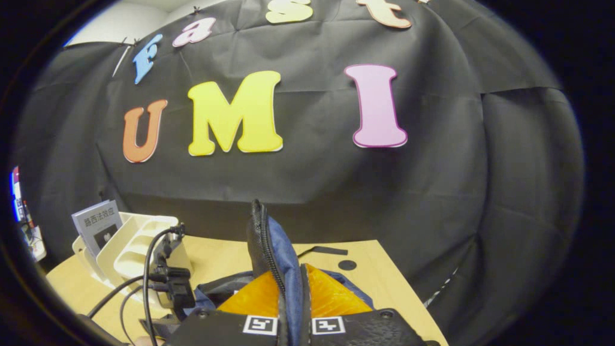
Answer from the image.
Prompt: Need depth of the pale wooden worktop at (379,273) from the camera. Round it. Use a full sentence.
Response: The depth of the pale wooden worktop at (379,273) is 46 centimetres.

Prompt: I want the one farther from the camera, pixel (285,257) or the cream plastic bookshelf at (139,242). Use a full sentence.
Response: Measured from the camera, the farther of pixel (285,257) and the cream plastic bookshelf at (139,242) is the cream plastic bookshelf at (139,242).

Prompt: How far would I have to move to get from the cream plastic bookshelf at (139,242) to the pale wooden worktop at (379,273) in a straight line? Round it. Use a full sentence.
Response: The cream plastic bookshelf at (139,242) and the pale wooden worktop at (379,273) sit about 64 centimetres from each other.

